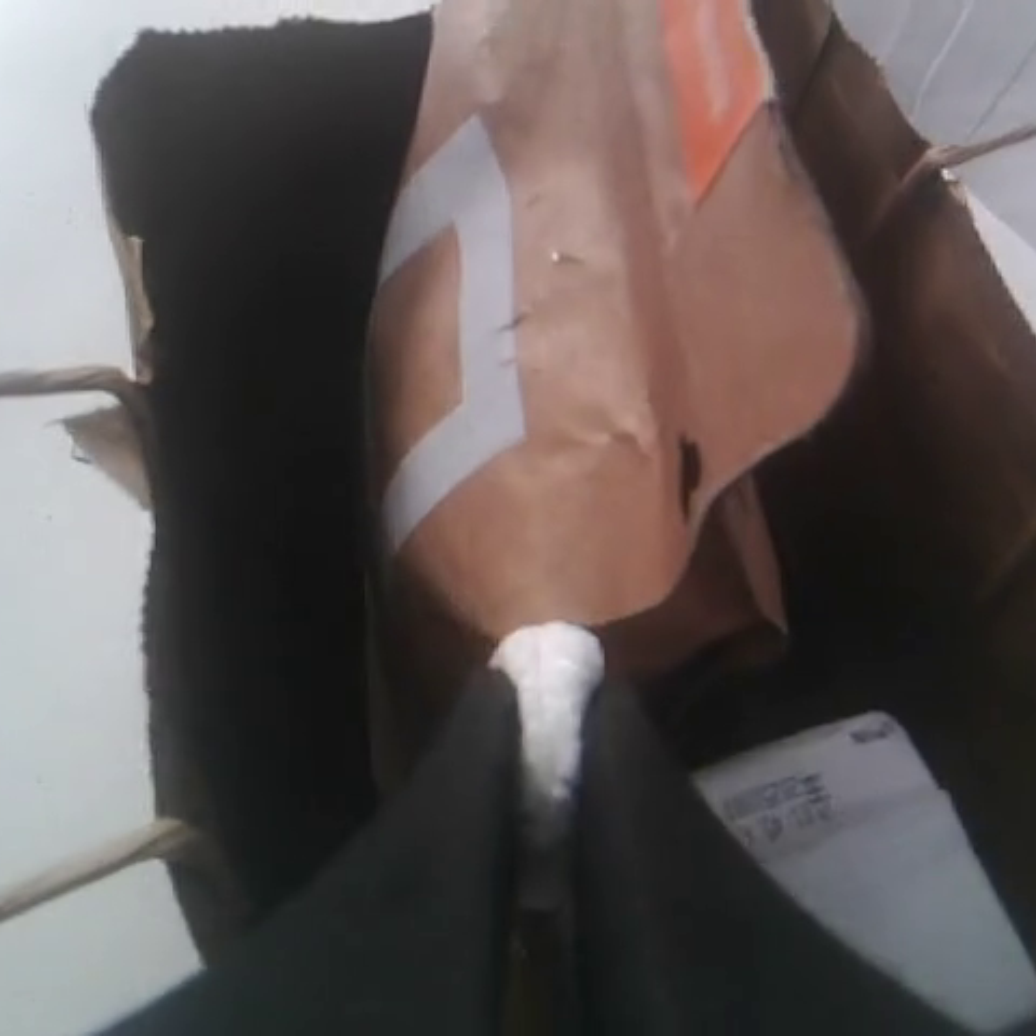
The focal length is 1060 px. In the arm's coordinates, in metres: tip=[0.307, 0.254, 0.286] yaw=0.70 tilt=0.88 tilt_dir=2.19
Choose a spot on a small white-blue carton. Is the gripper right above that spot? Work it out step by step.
Small white-blue carton: at (855, 853)
Spot straight below the gripper: (447, 969)
Error right in the image ≈ 0.043 m
Error up in the image ≈ -0.006 m, after correcting for the viewing angle (in raw pixels, the point is above the landing spot)
Image right, in the arm's axes = (cos(yaw), sin(yaw)) = (cos(0.70), sin(0.70)) = (0.765, 0.644)
Image up, in the arm's axes = (-sin(yaw), cos(yaw)) = (-0.644, 0.765)
Move = error right · image right + error up · image up = 0.043 · (0.765, 0.644) + (-0.006) · (-0.644, 0.765) = (0.037, 0.023) m
Goal = tip + move = (0.307, 0.254) + (0.037, 0.023) = (0.344, 0.277) m
Length of the move = √(0.037² + 0.023²) = 0.044 m
Lined up (within 0.02 m)? 0.044 ≥ 0.02, so no
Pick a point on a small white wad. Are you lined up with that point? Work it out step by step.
Small white wad: at (549, 676)
Spot straight below the gripper: (447, 969)
Error right in the image ≈ -0.001 m
Error up in the image ≈ 0.005 m
Image right, in the arm's axes = (cos(yaw), sin(yaw)) = (cos(0.70), sin(0.70)) = (0.765, 0.644)
Image up, in the arm's axes = (-sin(yaw), cos(yaw)) = (-0.644, 0.765)
Move = error right · image right + error up · image up = -0.001 · (0.765, 0.644) + 0.005 · (-0.644, 0.765) = (-0.004, 0.003) m
Goal = tip + move = (0.307, 0.254) + (-0.004, 0.003) = (0.303, 0.257) m
Length of the move = √((-0.004)² + 0.003²) = 0.005 m
Lined up (within 0.02 m)? 0.005 < 0.02, so yes
